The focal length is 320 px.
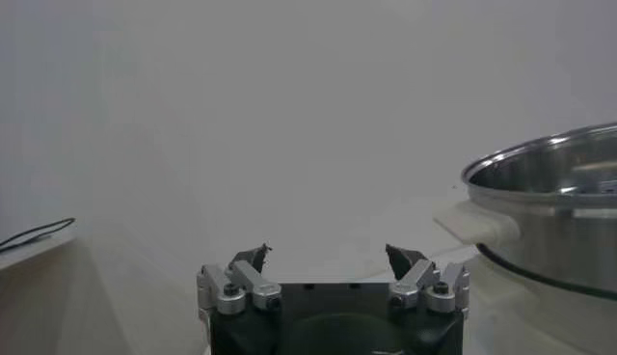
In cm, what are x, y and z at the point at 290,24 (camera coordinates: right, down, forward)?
(-3.6, -28.2, 57.9)

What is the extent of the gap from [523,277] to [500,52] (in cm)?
50.5

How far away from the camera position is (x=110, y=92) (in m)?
0.584

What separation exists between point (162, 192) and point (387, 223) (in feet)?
1.483

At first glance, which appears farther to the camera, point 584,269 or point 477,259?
point 477,259

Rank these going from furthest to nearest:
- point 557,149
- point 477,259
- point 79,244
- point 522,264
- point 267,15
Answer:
point 79,244 > point 267,15 > point 557,149 > point 477,259 > point 522,264

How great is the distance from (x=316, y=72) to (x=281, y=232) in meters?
0.319

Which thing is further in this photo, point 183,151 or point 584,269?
point 183,151

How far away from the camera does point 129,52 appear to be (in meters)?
0.575

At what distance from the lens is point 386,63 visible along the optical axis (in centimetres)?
59.7

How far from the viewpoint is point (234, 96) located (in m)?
0.595

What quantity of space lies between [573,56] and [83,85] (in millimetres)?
931

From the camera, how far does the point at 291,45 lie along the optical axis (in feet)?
1.919

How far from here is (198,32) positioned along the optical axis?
22.61 inches

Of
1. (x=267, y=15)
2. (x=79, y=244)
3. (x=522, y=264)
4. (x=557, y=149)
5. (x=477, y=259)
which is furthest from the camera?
(x=79, y=244)

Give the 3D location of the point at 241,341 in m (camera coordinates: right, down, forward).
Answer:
(-0.028, 0.066, 0.129)

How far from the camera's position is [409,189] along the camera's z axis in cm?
63.9

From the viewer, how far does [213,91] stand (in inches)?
23.28

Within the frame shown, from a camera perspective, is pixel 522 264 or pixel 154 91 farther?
pixel 154 91

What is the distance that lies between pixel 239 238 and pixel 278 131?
22.8cm

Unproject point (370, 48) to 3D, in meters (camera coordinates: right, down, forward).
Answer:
(0.113, -0.243, 0.591)

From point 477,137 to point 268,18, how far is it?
46.3cm

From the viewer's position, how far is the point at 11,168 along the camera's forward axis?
60.2 cm
